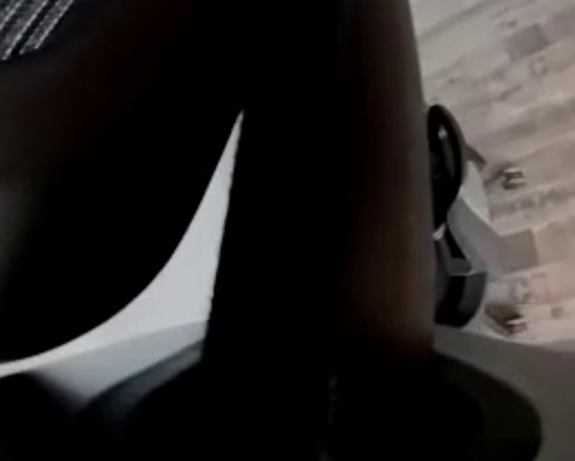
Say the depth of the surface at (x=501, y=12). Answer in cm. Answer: around 83.8 cm
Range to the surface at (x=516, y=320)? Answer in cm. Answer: around 79.7 cm
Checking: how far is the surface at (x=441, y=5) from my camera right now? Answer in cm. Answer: around 100.7 cm
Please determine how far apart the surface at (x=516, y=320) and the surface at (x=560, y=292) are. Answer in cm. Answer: around 13.9 cm
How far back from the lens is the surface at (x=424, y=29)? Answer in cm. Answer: around 106.2 cm
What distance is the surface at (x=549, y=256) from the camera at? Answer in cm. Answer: around 74.4 cm
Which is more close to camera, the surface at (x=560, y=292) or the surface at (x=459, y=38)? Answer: the surface at (x=560, y=292)
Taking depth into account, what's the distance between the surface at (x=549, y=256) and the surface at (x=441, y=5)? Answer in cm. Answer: around 97.7 cm
